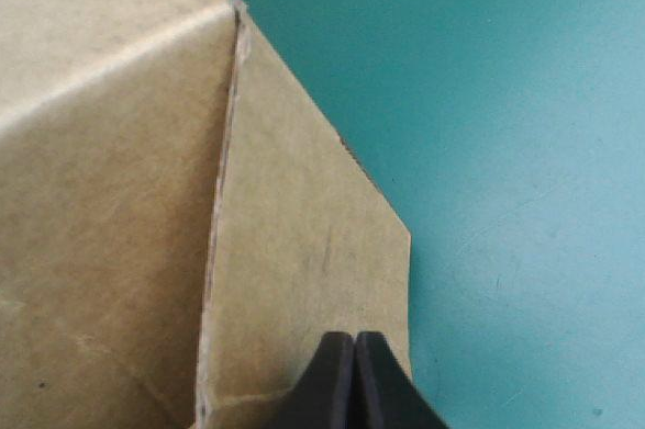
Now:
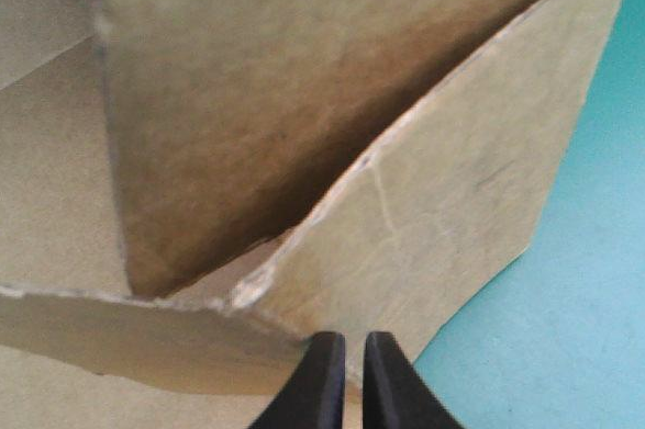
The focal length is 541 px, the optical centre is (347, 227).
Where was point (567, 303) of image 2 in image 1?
[460, 255]
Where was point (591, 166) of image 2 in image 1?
[452, 124]
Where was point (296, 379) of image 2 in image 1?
on the gripper
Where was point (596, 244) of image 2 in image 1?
[472, 194]
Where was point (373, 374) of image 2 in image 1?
on the gripper
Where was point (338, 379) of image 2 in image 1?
on the gripper
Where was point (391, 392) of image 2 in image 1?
on the gripper
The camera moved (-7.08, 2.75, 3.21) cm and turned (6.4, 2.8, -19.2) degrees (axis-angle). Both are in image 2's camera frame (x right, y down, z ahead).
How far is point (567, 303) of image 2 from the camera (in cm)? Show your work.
Match in image 1: (460, 255)
Lens distortion: small
Corrected for the turn = (460, 255) rotated by (-6.4, -2.8, 19.2) degrees = (409, 346)
Parallax in x = 409 - 567 = -158 px
Pixels from centre = 409 - 347 = 62 px
Depth = (focal length * move right - pixels from centre * move ahead) / parallax = (541 * (-7.08) - 62 * 3.21) / (-158) = (-3830.28 - 199.02) / (-158) = -4029.3 / (-158) = 25.5 cm
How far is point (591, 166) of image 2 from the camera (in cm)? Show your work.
Match in image 1: (452, 124)
Lens distortion: small
Corrected for the turn = (452, 124) rotated by (-6.4, -2.8, 19.2) degrees = (442, 220)
Parallax in x = 442 - 591 = -149 px
Pixels from centre = 442 - 347 = 95 px
Depth = (focal length * move right - pixels from centre * move ahead) / parallax = (541 * (-7.08) - 95 * 3.21) / (-149) = (-3830.28 - 304.95) / (-149) = -4135.23 / (-149) = 27.8 cm
